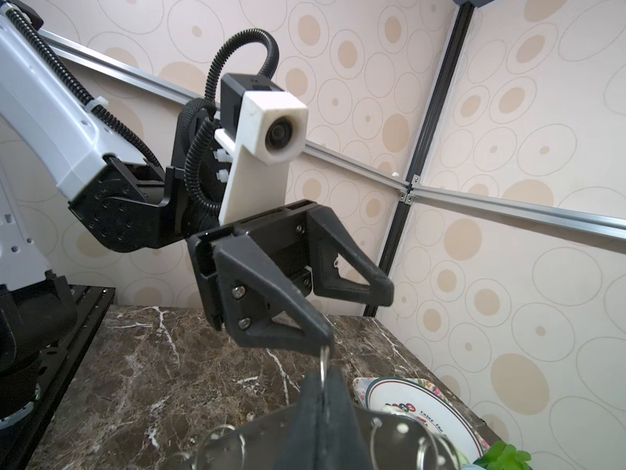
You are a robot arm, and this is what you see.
Does the spot at pixel x=553, y=261 lie farther from the camera than the spot at pixel x=283, y=80? Return a boolean.
Answer:
False
What depth does the camera see the spot at pixel x=64, y=319 at (m)? Tell me briefly.
Answer:
Its depth is about 0.308 meters.
Where along the depth axis is the spot at pixel x=305, y=438, counting from the camera (m)? Tell me briefly.
Answer:
Maybe 0.067 meters.
Depth-wise, how much farther is the spot at pixel x=28, y=355 than the spot at pixel x=269, y=188 (m)? Tell me briefly.
Answer:
Around 0.095 meters deeper.
